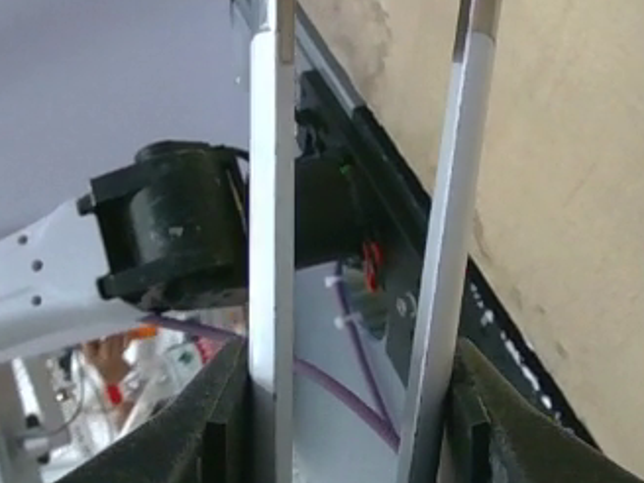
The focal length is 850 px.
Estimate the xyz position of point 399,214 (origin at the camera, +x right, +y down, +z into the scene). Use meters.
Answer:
(0.042, -0.014, 0.454)

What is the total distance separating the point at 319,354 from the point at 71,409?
2.572ft

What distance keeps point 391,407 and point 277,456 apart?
0.442m

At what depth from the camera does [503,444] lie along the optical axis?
0.093 m

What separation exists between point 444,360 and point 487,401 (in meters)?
0.014

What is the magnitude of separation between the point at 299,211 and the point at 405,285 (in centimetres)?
7.3

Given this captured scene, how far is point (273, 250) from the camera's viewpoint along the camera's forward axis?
125 mm

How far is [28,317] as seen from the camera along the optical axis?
450 mm

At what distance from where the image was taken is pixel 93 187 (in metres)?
0.447

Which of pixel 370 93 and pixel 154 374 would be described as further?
pixel 154 374

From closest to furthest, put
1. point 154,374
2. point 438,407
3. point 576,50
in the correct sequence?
point 438,407
point 576,50
point 154,374

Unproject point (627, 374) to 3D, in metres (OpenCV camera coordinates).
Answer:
(0.108, 0.047, 0.295)

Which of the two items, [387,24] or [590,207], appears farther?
[387,24]

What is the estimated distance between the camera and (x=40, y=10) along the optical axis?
26.65 inches

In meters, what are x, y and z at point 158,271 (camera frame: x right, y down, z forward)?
(-0.082, 0.015, 0.433)

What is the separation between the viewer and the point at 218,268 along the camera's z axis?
439 millimetres

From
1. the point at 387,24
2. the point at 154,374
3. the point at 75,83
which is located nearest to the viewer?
the point at 387,24

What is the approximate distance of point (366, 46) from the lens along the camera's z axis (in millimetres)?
467

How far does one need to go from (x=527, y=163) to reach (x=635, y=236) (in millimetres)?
67

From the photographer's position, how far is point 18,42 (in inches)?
27.07

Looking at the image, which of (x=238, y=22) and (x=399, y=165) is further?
(x=238, y=22)

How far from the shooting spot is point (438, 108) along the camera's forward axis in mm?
397

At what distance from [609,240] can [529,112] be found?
6.1cm
